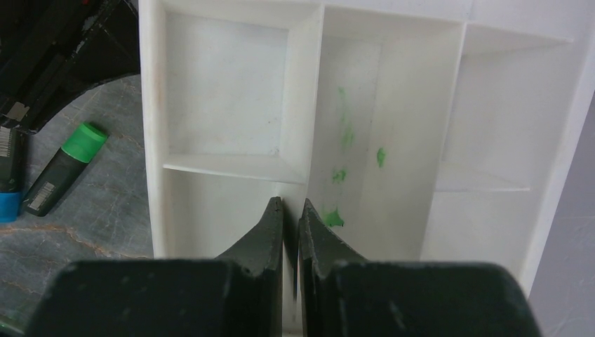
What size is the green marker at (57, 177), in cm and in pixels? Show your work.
True size ≈ 10.7 cm
Endpoints: (31, 213), (95, 128)
Size in pixels = √((95 − 31)² + (213 − 128)²) = 106 px
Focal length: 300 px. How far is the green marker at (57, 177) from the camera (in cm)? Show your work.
Depth = focal length × true size ÷ size in pixels = 300 × 10.7 ÷ 106 = 30.3 cm
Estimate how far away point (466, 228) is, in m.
0.178
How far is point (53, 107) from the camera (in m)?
0.180
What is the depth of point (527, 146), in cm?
15.8
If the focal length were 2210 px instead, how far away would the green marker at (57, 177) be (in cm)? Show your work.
Depth = focal length × true size ÷ size in pixels = 2210 × 10.7 ÷ 106 = 223.1 cm
